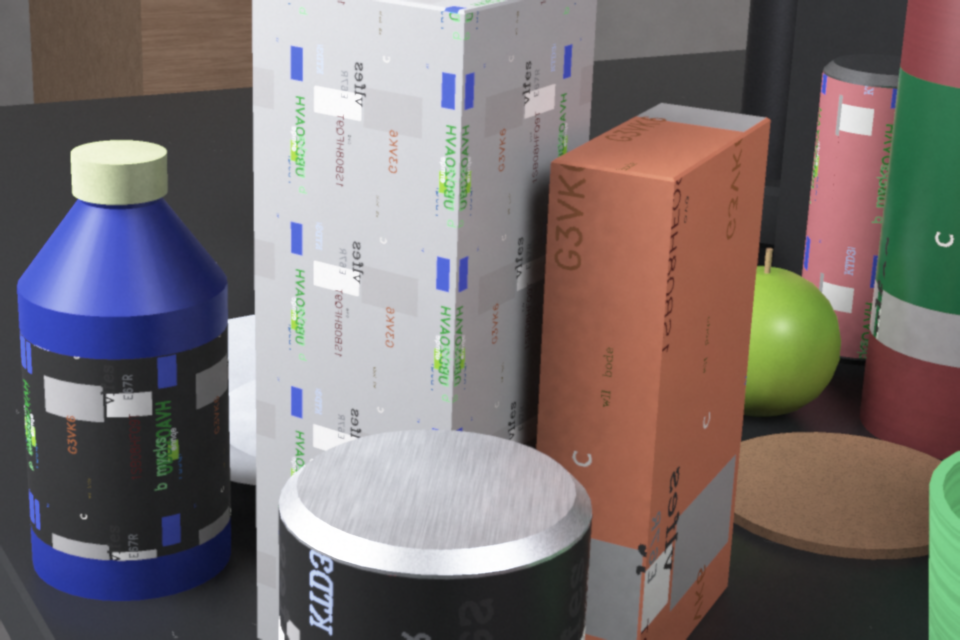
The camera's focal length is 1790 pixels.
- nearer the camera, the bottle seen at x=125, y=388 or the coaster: the bottle
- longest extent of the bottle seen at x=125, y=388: 6 inches
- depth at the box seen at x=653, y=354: 20 inches
